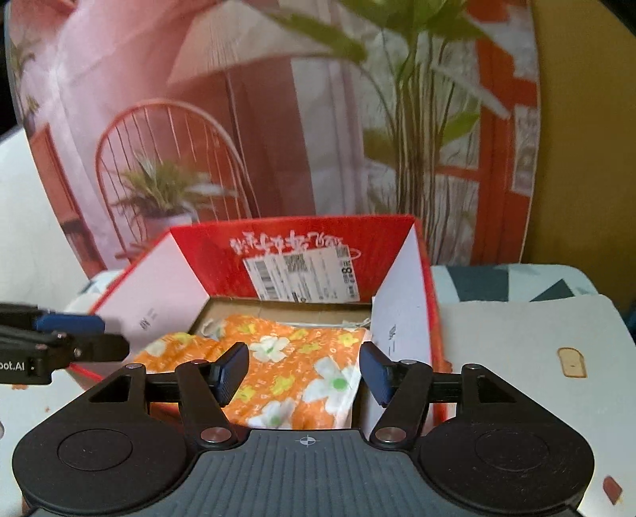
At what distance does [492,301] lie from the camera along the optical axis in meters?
0.338

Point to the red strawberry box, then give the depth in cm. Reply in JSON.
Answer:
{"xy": [398, 286], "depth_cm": 27.5}

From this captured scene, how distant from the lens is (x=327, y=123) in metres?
0.421

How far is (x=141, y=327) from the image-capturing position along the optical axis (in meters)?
0.303

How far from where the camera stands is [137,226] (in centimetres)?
64.3

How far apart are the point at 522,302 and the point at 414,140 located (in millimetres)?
285

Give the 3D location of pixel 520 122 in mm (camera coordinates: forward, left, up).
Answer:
(325, -332, 241)

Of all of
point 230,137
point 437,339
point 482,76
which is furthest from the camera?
point 230,137

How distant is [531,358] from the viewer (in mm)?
255

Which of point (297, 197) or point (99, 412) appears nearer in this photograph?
point (99, 412)

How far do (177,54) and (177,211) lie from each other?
1.087 feet

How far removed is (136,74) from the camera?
40.3cm

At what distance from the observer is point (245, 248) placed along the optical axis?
34.9cm

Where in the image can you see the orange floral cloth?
(294, 370)

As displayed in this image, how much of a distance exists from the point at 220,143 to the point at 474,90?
1.410 ft

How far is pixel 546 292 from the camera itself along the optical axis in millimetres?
326

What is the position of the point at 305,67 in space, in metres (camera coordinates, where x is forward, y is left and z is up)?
(0.368, 0.001, 0.318)

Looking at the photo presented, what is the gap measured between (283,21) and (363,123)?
21.1 centimetres

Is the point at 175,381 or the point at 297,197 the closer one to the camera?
the point at 175,381
